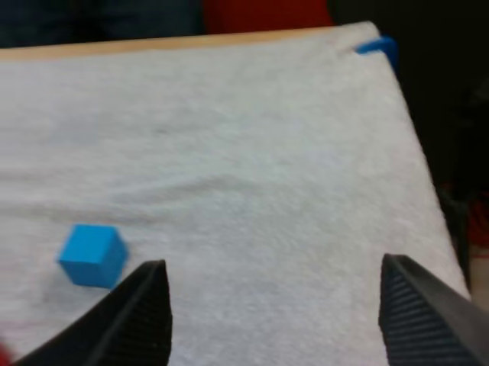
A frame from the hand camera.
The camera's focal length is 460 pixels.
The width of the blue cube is 6 cm.
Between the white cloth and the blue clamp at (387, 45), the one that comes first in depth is the white cloth.
